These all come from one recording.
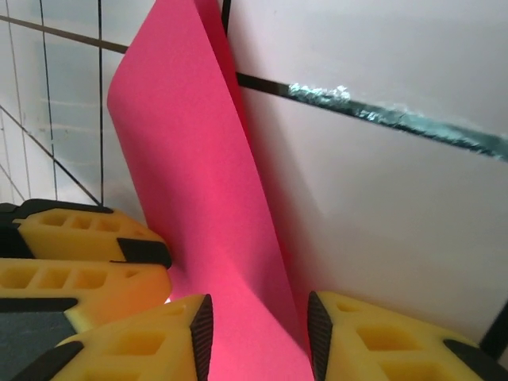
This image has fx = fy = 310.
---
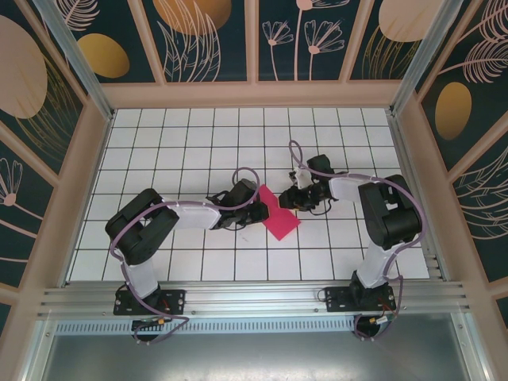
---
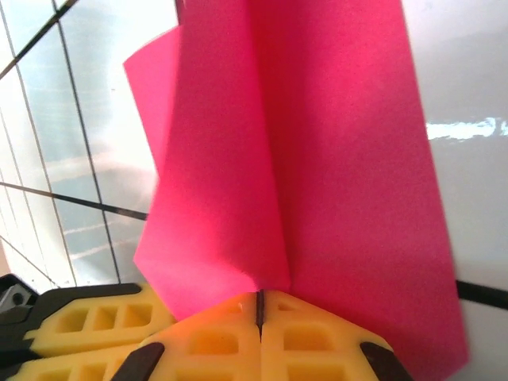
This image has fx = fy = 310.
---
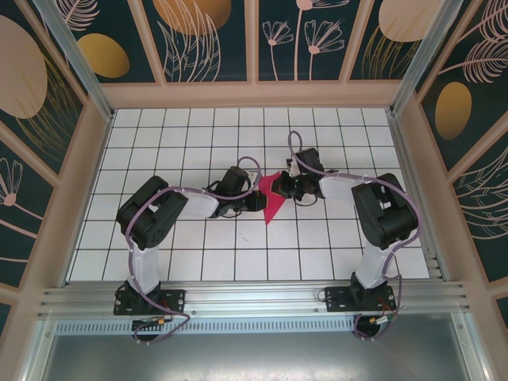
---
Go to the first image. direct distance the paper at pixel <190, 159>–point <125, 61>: 2.3 inches
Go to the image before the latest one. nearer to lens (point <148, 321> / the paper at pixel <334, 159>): the paper at pixel <334, 159>
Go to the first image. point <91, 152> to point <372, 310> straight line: 7.6 inches
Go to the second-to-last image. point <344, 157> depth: 2.6 inches
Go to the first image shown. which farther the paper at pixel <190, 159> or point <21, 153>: point <21, 153>
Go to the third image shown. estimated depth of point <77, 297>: 4.8 inches
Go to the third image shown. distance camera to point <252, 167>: 3.2 inches
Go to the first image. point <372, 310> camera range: 3.0 inches
